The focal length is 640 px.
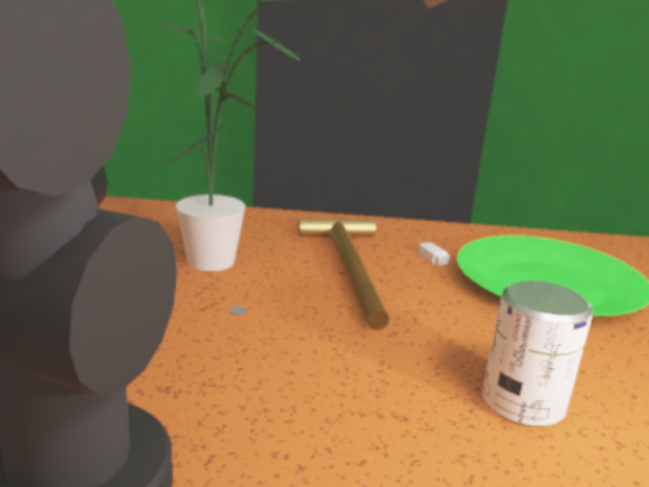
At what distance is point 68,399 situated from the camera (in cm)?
37.8

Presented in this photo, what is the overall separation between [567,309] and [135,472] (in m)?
0.35

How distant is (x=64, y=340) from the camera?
1.071 ft

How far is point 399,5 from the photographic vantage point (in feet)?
7.41

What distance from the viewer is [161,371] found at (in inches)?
23.46

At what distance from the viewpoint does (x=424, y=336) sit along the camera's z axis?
690mm

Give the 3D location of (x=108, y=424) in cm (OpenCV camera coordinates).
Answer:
(-13.7, 11.6, 40.6)

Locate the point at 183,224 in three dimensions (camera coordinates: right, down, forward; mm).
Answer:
(-173, -22, 786)

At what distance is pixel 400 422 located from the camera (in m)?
0.55

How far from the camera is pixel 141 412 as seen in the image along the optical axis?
485mm

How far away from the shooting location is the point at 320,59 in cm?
233.6

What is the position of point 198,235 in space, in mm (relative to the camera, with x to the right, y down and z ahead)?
(-153, -9, 779)

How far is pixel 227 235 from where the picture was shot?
788mm
